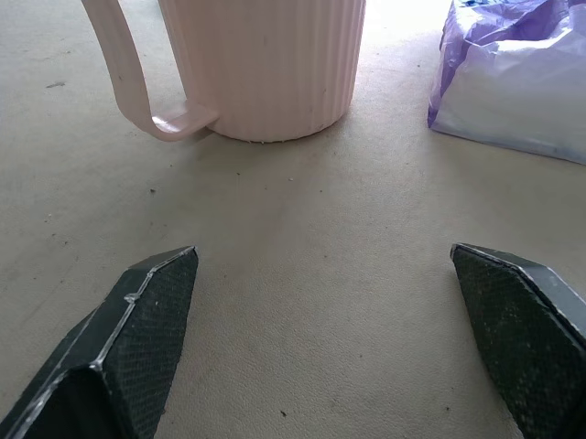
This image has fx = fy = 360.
true distance point (272, 166) to point (430, 256)	64 mm
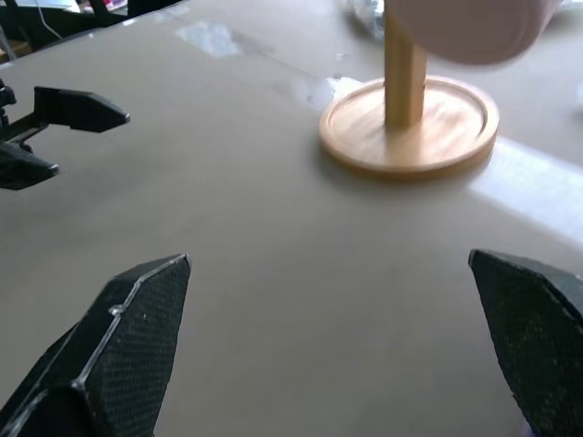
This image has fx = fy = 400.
true distance point (165, 302) to point (342, 210)	179 mm
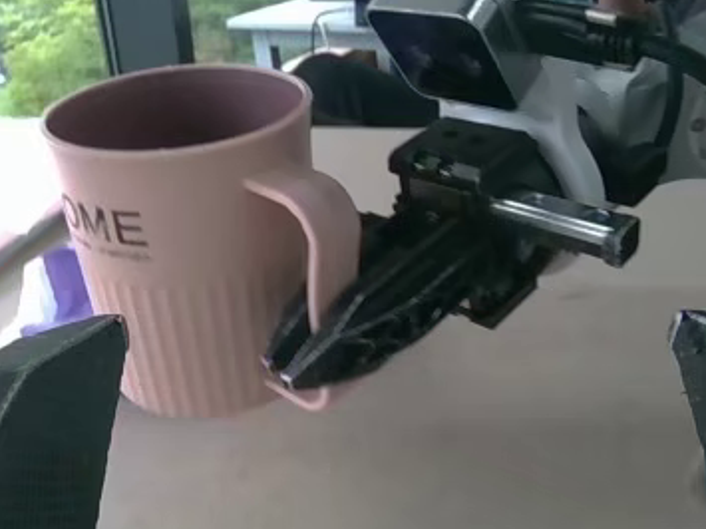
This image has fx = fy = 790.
true distance point (514, 464) to point (247, 261)	134 mm
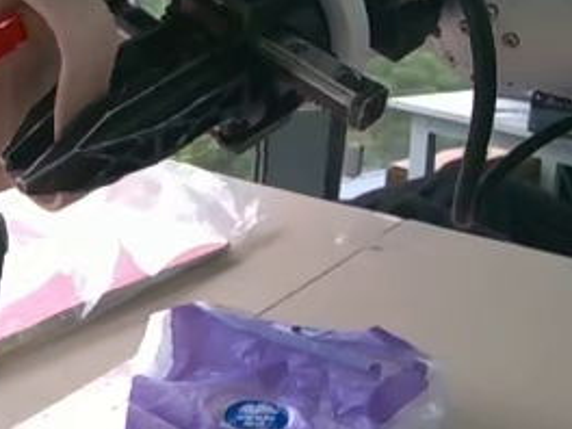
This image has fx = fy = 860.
true distance point (432, 386) to point (22, 315)	240 mm
